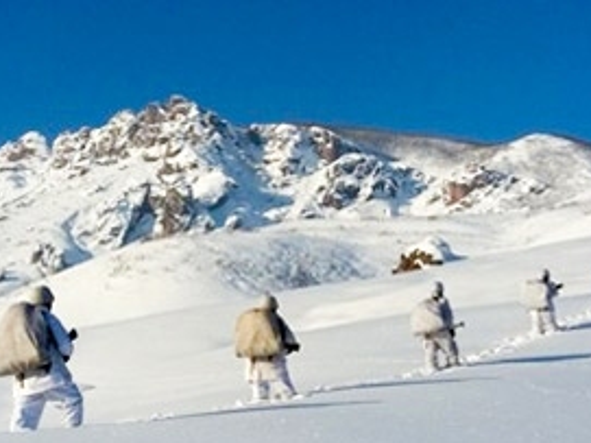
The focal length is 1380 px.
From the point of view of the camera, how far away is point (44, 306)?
1251cm

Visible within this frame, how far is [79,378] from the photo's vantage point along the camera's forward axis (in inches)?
1300

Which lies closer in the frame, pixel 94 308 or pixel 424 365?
pixel 424 365

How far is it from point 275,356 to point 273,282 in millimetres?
54857

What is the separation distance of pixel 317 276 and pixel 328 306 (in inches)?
1234

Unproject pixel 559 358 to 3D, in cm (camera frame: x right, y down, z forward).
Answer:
(349, 183, 1885)

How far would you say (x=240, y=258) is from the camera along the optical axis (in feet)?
245

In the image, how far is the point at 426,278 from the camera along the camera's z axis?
46.6 metres

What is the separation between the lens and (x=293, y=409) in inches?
481

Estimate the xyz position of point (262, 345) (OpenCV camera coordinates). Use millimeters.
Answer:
(-403, 1531, 17077)

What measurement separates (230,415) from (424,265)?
4737 centimetres

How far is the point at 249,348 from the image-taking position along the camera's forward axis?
1717 cm

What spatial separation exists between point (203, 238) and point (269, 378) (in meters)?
62.4

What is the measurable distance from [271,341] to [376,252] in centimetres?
6392

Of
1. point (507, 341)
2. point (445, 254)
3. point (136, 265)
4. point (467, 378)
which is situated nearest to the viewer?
point (467, 378)

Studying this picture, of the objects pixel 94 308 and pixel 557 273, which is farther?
pixel 94 308

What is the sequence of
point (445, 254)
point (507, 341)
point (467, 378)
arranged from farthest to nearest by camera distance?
point (445, 254) > point (507, 341) > point (467, 378)

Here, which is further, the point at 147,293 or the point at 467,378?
the point at 147,293

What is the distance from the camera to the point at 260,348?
17090mm

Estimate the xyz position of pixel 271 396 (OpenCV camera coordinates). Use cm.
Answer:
(-31, 222, 1765)

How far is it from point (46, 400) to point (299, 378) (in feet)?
39.0

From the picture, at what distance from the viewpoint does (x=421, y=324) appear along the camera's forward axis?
2113 cm

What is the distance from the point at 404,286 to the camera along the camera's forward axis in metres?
44.9
